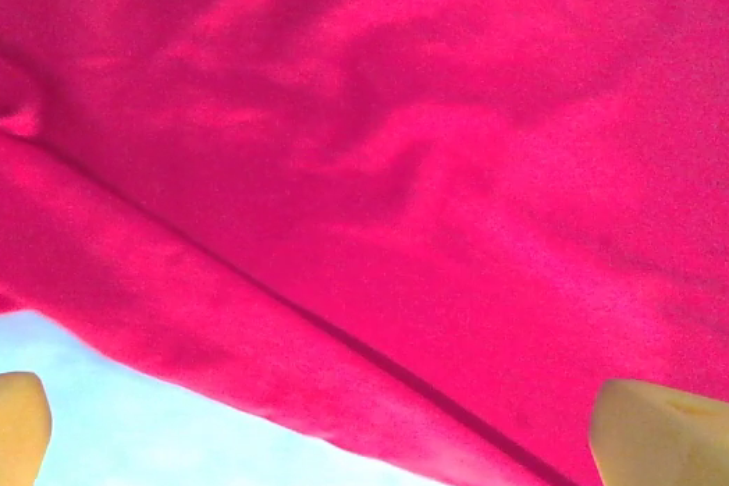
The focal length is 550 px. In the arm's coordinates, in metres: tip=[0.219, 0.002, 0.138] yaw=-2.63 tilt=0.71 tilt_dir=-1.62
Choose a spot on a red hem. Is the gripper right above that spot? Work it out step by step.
Red hem: at (297, 326)
Where the gripper would land: (181, 334)
Offset right in the image ≈ 0.047 m
Offset up in the image ≈ 0.002 m
Image right, in the arm's axes = (cos(yaw), sin(yaw)) = (cos(-2.63), sin(-2.63)) = (-0.872, -0.490)
Image up, in the arm's axes = (-sin(yaw), cos(yaw)) = (0.490, -0.872)
Move = offset right × image right + offset up × image up = 0.047 × (-0.872, -0.490) + 0.002 × (0.490, -0.872) = (-0.040, -0.025) m
Target = tip + move = (0.219, 0.002) + (-0.040, -0.025) = (0.179, -0.023) m
Length of the move = √((-0.040)² + (-0.025)²) = 0.047 m
Lined up (within 0.02 m)? 0.047 ≥ 0.02, so no
